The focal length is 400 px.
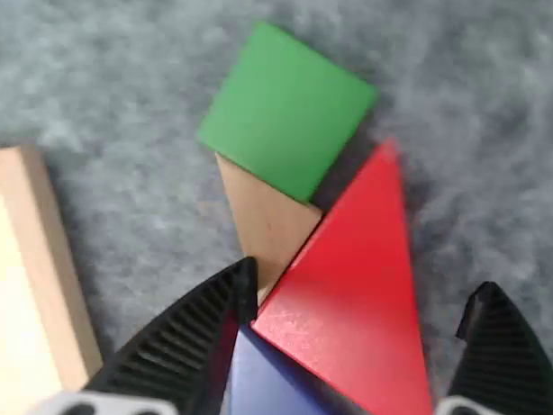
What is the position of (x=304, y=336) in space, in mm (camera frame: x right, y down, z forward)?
(8, 37, 117)

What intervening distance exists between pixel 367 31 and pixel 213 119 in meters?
0.047

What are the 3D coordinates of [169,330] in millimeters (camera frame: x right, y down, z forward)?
(-25, 29, 95)

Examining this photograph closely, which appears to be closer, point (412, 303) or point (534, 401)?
point (534, 401)

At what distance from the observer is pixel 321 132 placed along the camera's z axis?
10.6 cm

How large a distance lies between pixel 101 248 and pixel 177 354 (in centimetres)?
5.7

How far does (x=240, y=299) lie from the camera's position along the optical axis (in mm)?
116

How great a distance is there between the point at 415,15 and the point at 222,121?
0.189ft

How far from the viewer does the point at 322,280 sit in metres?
0.113

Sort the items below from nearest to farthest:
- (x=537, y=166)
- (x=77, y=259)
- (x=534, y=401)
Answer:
(x=534, y=401)
(x=537, y=166)
(x=77, y=259)

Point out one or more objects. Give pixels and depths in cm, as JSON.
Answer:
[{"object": "red triangle", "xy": [352, 264], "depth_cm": 11.1}, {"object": "green square", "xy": [285, 110], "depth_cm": 10.6}, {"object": "plain wood triangle", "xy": [267, 221], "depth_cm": 11.8}]

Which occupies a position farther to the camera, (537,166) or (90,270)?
(90,270)

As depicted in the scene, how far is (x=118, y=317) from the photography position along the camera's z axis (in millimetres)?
134

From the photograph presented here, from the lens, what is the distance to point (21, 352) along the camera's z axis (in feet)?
0.462

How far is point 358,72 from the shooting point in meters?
0.110

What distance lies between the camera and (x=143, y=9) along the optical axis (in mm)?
114

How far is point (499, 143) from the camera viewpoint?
109 mm

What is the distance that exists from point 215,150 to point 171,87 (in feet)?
0.078
